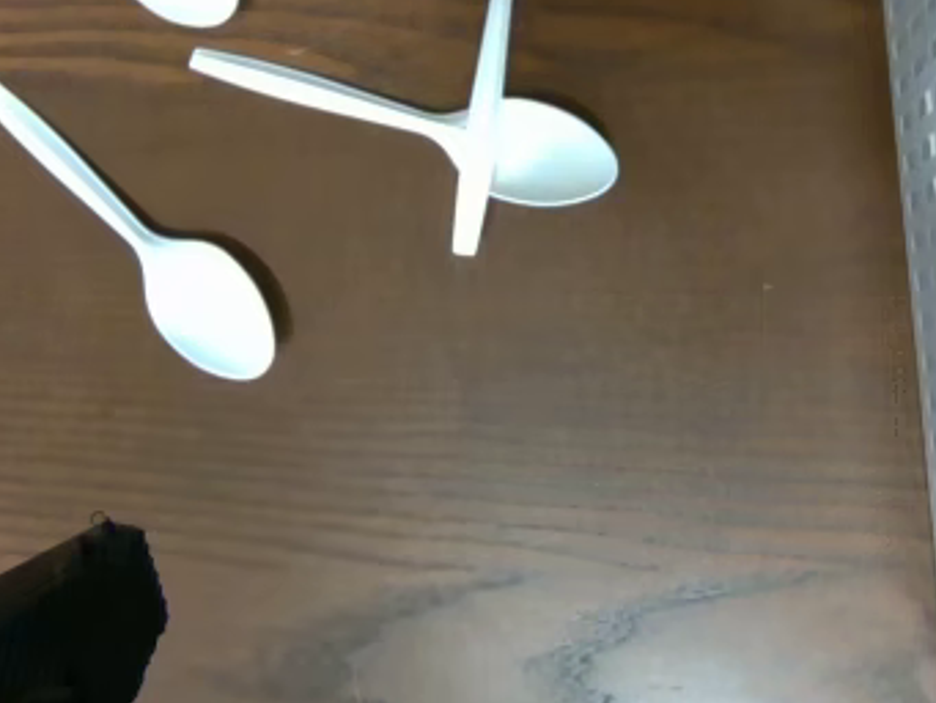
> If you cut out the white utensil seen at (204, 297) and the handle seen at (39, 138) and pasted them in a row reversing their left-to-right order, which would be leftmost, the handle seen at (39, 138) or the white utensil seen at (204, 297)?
The white utensil
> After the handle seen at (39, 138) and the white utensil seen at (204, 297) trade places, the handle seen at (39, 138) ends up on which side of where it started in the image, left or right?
Right
